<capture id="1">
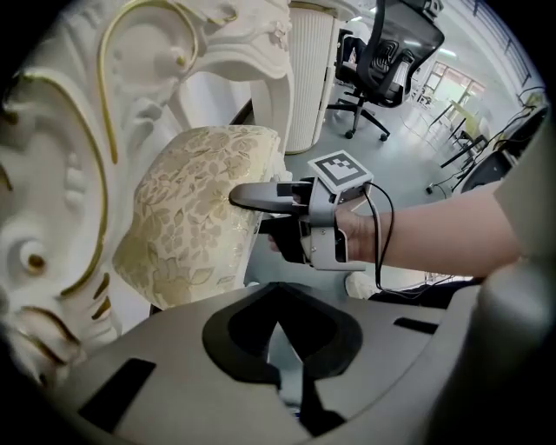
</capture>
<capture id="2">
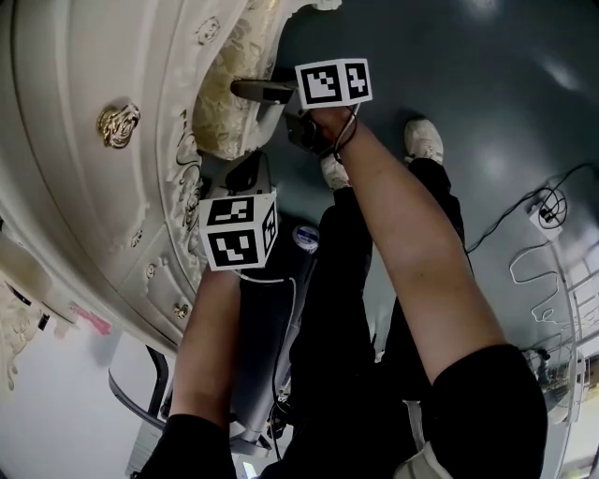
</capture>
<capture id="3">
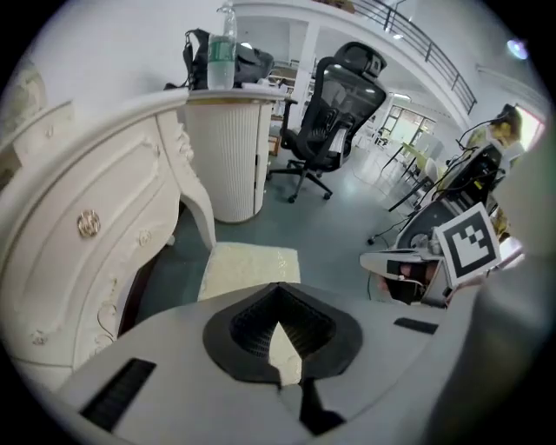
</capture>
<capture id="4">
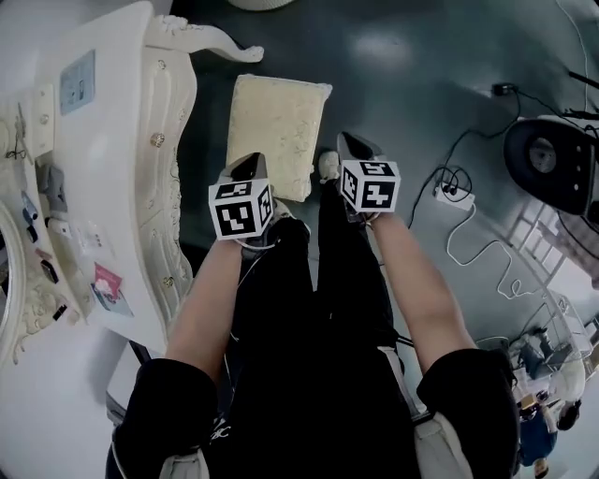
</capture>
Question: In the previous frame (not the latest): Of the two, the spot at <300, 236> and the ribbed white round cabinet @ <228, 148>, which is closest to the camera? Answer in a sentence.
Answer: I'd say the ribbed white round cabinet @ <228, 148>.

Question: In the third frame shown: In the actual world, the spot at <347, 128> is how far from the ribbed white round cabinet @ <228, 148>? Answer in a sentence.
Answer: I'd say 0.731 metres.

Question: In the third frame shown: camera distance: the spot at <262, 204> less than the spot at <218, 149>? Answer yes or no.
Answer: No

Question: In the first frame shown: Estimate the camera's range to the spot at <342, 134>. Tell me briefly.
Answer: About 0.846 metres from the camera.

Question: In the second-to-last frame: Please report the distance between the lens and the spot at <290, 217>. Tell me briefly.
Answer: Looks like 1.014 metres.

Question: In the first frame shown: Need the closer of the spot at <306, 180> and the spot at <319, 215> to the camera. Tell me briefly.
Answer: The spot at <319, 215>, it seems.

